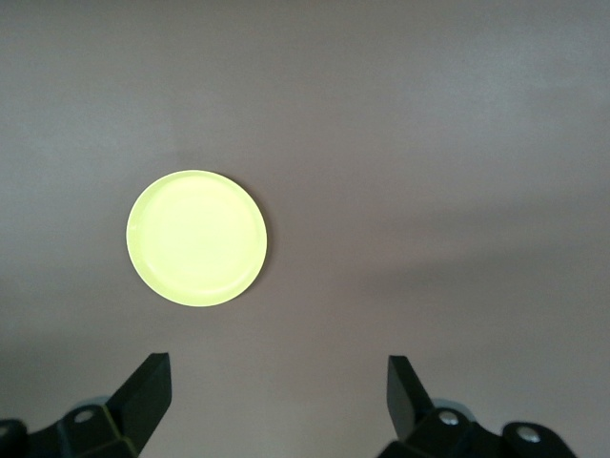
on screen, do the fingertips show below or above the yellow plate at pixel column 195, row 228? below
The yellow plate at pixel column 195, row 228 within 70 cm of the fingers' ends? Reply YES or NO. YES
